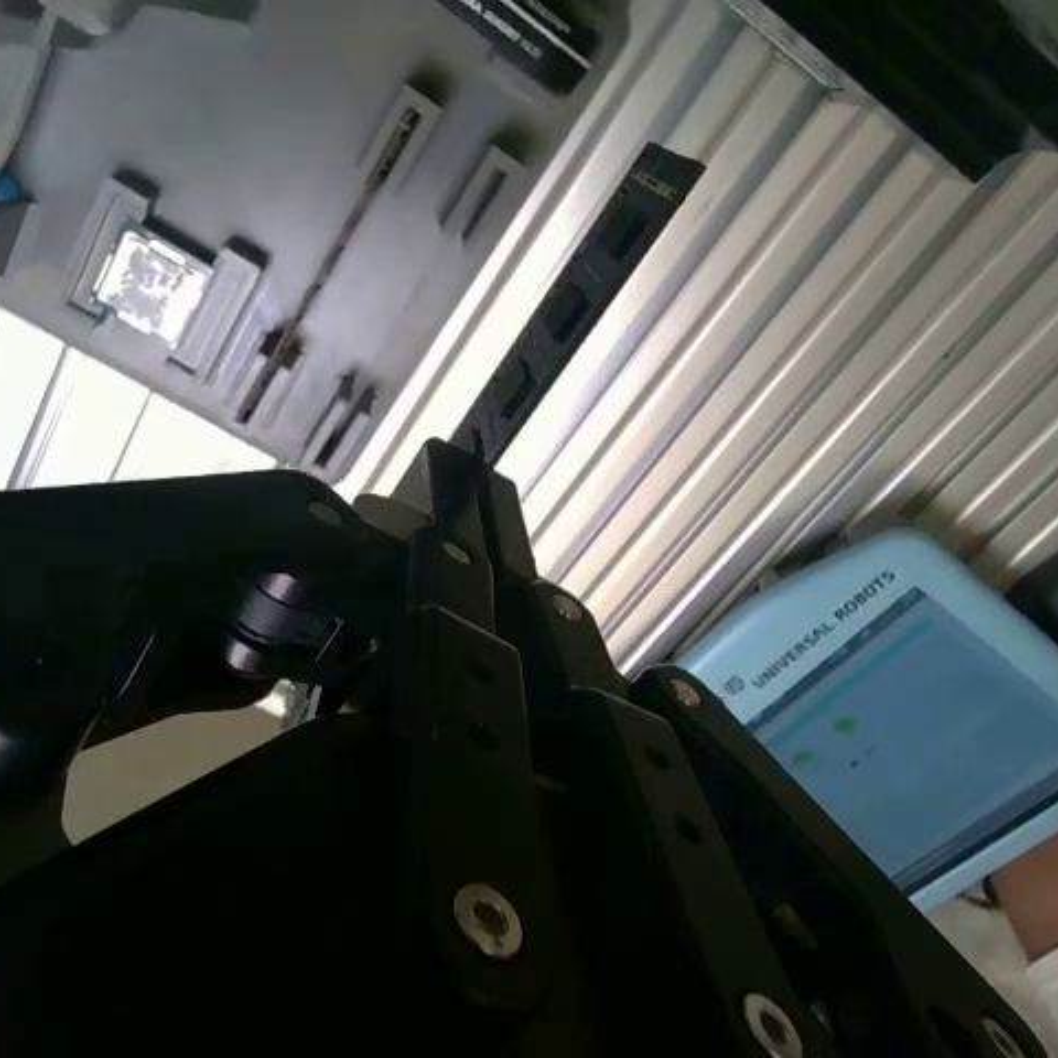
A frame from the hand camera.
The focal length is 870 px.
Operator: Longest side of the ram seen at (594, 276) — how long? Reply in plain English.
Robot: Around 2.3 in, longest side.
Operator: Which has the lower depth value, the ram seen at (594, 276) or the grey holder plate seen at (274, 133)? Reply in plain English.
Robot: It looks like the ram is nearer.
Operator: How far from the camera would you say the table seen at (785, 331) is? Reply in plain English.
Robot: 14.1 in or so.
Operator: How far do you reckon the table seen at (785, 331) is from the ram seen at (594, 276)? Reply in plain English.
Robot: I'd say 9.9 in.
